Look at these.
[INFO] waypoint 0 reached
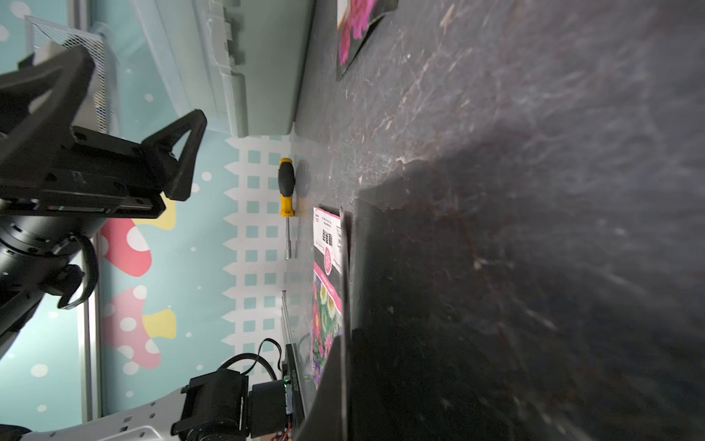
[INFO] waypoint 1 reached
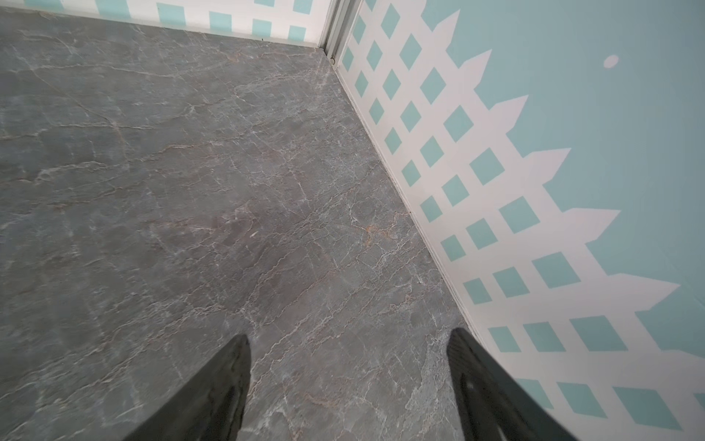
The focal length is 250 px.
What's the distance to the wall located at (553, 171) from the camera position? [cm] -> Somewhere near 23.4 centimetres.
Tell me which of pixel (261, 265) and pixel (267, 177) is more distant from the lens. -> Pixel (267, 177) is farther.
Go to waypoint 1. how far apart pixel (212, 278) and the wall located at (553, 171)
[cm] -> The distance is about 32.2 centimetres.
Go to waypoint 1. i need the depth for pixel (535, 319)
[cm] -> The depth is 27.4 centimetres.
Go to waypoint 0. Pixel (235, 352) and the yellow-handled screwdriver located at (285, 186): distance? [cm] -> About 47.8 centimetres apart.
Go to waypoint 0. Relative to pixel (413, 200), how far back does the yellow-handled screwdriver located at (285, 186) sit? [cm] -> The yellow-handled screwdriver located at (285, 186) is 36.5 centimetres farther back.
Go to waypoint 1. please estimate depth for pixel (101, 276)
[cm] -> 17.7 centimetres, roughly.
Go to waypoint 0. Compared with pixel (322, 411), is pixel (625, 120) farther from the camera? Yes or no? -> No.
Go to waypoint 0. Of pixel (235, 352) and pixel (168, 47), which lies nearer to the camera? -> Pixel (168, 47).
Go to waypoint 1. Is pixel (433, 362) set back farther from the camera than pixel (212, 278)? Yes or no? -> Yes.
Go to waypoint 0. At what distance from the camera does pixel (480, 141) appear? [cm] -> It's roughly 7.3 centimetres from the lens.
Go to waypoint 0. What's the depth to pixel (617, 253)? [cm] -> Close to 4.4 centimetres.
